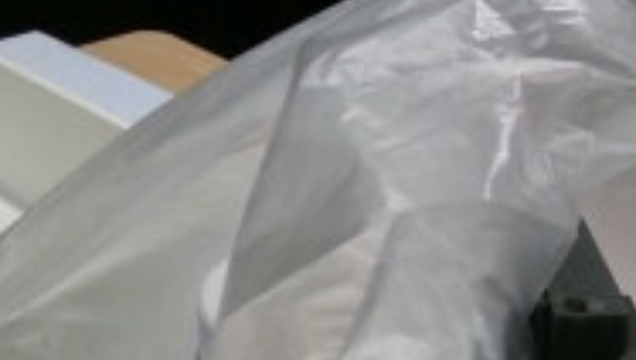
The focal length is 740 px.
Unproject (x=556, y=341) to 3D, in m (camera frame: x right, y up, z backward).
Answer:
(0.026, -0.018, -0.077)

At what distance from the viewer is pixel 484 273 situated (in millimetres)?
86

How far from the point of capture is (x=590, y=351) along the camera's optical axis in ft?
0.252

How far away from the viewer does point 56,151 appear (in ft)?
1.347

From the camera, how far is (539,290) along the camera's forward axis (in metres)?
0.087

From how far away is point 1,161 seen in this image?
45.1 cm

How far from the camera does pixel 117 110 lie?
0.562 m

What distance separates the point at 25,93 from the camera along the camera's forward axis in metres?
0.412

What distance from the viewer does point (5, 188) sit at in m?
0.457

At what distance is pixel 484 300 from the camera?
8.3cm
